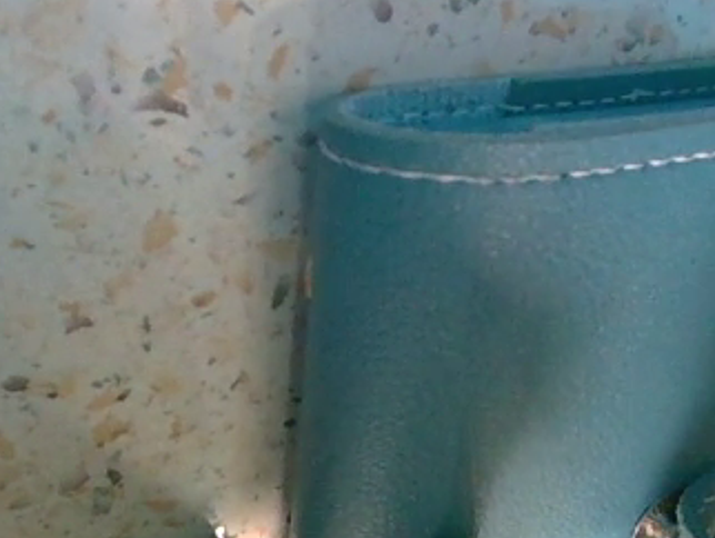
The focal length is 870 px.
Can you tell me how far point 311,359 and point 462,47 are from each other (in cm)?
3.2

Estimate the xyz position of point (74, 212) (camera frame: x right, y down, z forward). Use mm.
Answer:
(-22, -4, 67)

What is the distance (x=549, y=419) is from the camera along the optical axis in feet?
0.306

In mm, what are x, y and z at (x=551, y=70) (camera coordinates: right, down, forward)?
(20, -20, 88)

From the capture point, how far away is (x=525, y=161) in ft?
0.246

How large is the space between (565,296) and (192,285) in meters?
0.036

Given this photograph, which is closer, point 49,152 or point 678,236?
point 49,152

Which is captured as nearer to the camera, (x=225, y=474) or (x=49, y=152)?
(x=49, y=152)

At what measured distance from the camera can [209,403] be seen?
0.082 meters

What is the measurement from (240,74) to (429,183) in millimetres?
18

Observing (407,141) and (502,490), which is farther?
(502,490)

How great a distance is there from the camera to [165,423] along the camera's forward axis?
0.262 ft

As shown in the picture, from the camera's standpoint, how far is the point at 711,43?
0.330 feet

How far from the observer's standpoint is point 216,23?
0.219 feet

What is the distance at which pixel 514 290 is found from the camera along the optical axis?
82 millimetres

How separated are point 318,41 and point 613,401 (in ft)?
0.172

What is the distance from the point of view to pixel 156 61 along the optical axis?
65mm

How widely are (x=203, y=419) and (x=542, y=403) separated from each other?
0.035 m

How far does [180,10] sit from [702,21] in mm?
62

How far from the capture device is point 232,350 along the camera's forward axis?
81 millimetres

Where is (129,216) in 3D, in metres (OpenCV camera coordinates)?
(-0.018, -0.004, 0.069)
